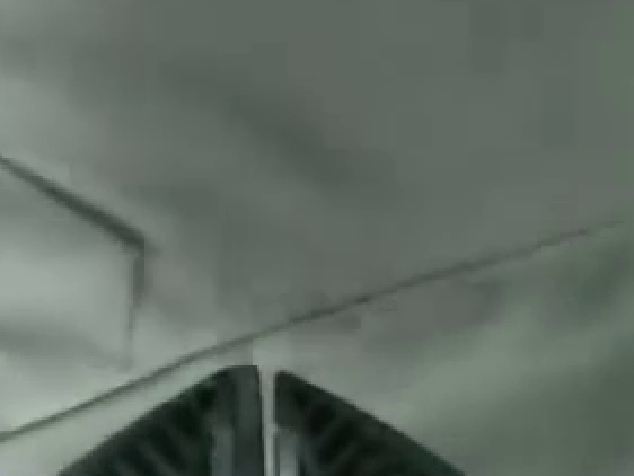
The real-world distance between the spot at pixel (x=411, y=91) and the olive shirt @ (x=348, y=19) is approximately 0.014 m.
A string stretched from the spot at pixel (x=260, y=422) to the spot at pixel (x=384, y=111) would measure 0.049 m.
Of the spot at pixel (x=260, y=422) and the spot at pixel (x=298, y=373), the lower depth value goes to the spot at pixel (x=260, y=422).
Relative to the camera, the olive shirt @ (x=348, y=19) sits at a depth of 0.143 m.
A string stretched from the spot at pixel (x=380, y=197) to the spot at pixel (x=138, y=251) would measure 0.037 m.
